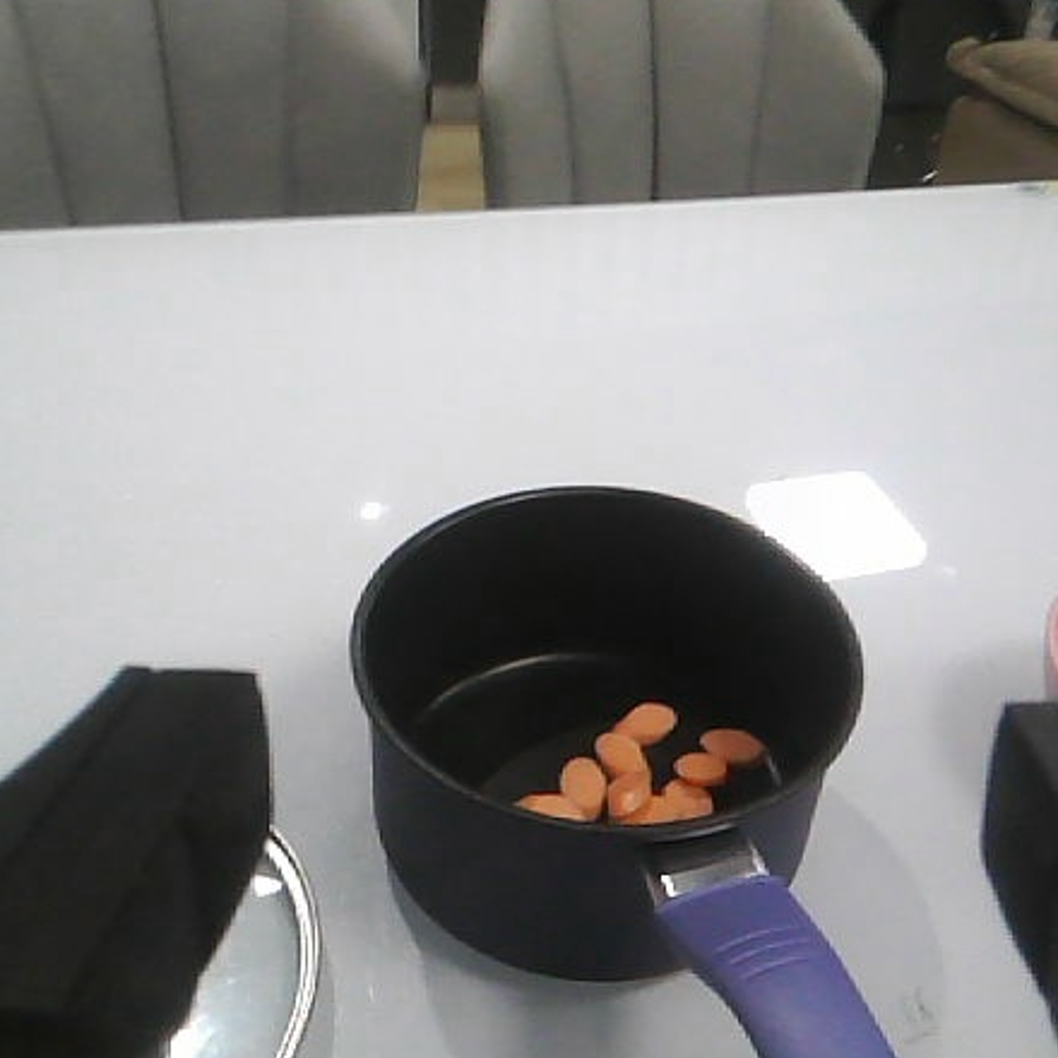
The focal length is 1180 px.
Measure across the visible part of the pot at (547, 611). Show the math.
Real size ≈ 14.6 cm
Edge pixels: (386, 849), (819, 790)
Size in the image = √((819 - 386)² + (849 - 790)²) = 437 px
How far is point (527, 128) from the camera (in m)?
1.253
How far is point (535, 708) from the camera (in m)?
0.478
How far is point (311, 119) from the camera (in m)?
1.234
